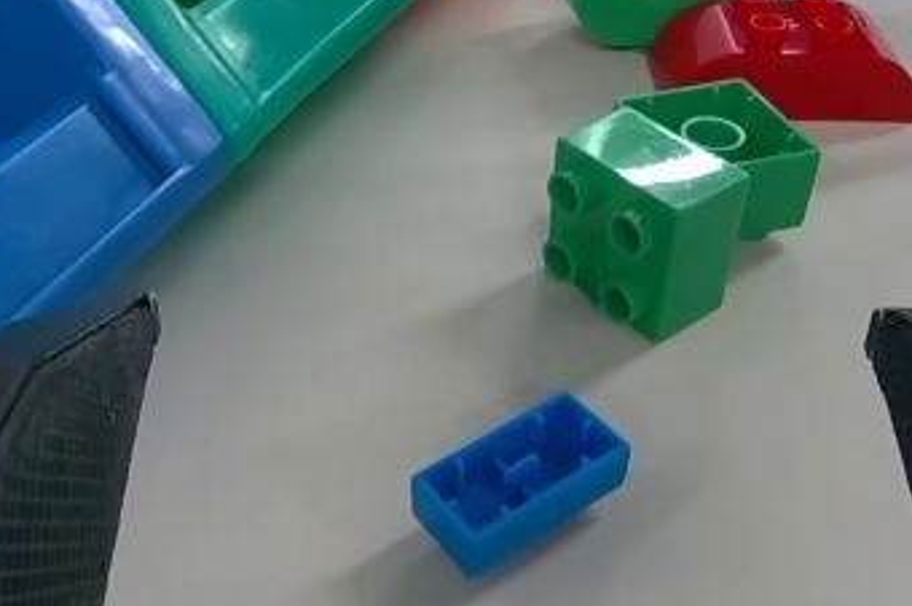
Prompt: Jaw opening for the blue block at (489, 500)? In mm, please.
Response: 18 mm

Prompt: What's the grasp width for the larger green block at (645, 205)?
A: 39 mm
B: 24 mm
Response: A

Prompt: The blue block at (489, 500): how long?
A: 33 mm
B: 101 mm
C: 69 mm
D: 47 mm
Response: A

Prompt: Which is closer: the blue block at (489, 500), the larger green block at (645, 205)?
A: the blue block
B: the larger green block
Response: A

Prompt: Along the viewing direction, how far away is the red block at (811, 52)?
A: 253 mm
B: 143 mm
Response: A

